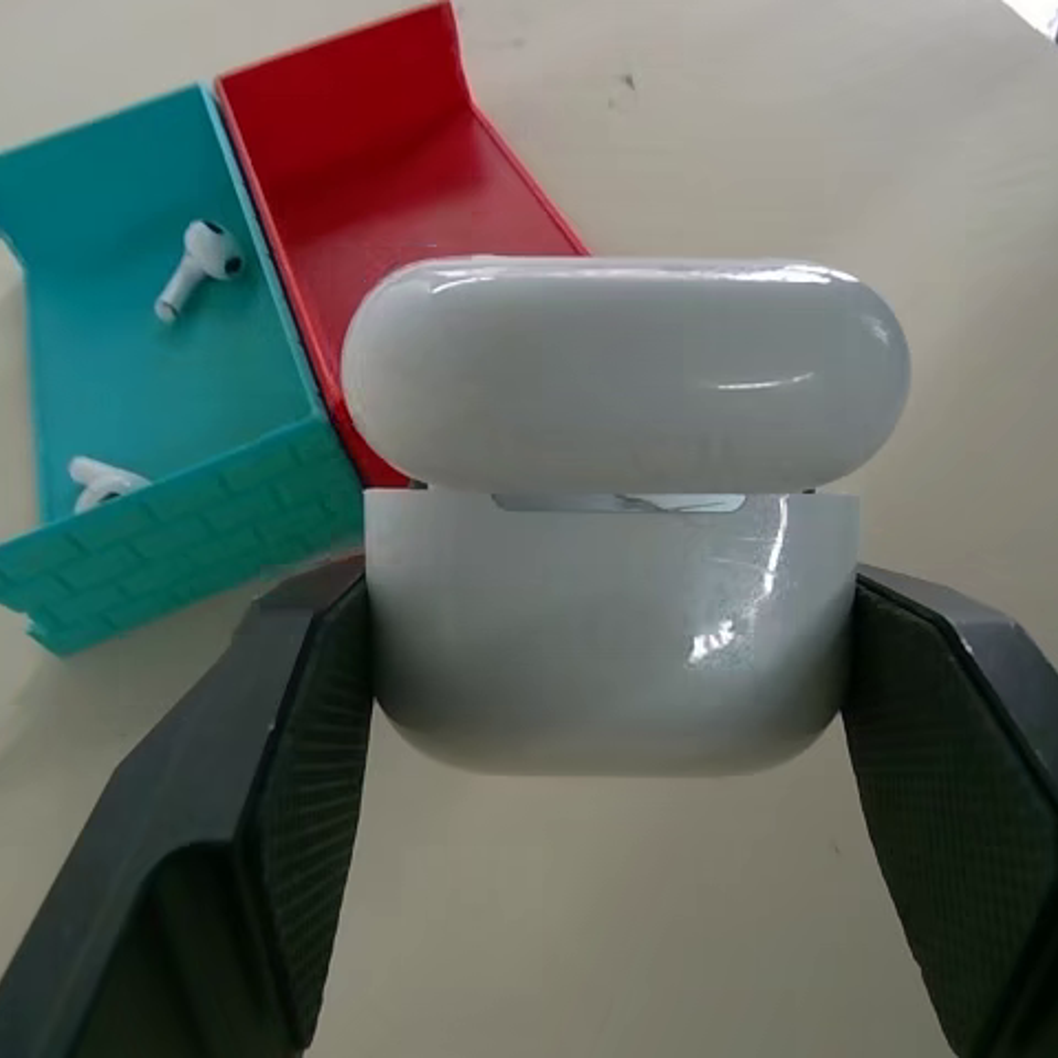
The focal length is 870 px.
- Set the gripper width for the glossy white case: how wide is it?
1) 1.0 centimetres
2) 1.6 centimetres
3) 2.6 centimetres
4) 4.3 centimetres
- 3
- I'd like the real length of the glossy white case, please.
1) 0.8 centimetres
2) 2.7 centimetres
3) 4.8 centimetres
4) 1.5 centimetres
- 3
